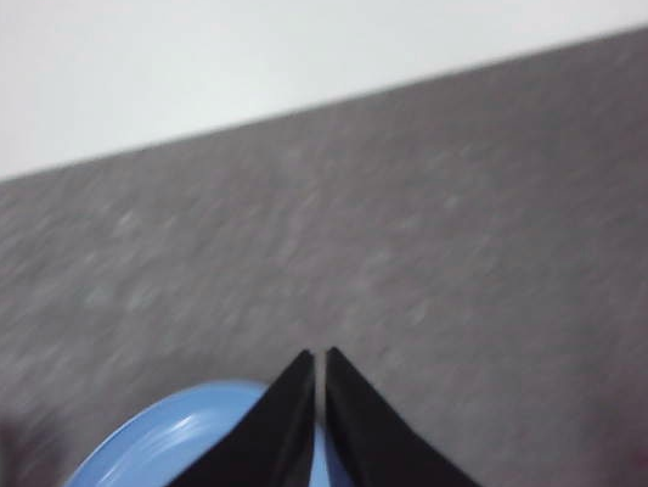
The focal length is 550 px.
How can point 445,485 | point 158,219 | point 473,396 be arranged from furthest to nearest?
point 158,219 → point 473,396 → point 445,485

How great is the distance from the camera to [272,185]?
0.63m

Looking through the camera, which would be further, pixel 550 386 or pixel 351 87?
pixel 351 87

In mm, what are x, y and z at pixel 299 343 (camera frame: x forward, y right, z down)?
(434, -19, 79)

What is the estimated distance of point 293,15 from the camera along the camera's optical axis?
2.235ft

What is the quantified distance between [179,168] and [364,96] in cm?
27.1

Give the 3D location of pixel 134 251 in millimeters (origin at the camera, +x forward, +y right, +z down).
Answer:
(622, -216, 9)

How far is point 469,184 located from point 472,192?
0.01 meters

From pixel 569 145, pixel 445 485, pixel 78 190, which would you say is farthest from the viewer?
pixel 78 190

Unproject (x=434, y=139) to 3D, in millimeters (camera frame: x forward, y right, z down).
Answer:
(598, 121, -114)

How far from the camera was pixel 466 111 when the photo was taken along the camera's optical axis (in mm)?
620

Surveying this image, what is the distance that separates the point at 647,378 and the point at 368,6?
1.684 feet

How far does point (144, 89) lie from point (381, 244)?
477 mm

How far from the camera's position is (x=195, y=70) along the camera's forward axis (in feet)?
2.46

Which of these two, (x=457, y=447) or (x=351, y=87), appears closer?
(x=457, y=447)

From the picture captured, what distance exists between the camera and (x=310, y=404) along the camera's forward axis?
0.10 meters

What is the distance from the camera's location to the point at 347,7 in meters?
0.67

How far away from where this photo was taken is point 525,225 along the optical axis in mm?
453

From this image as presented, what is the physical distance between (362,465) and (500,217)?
0.42 metres

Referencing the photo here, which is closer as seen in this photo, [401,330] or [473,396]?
[473,396]

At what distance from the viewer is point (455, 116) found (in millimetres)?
620

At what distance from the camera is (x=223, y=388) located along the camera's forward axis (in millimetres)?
390

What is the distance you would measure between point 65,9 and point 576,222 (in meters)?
0.68
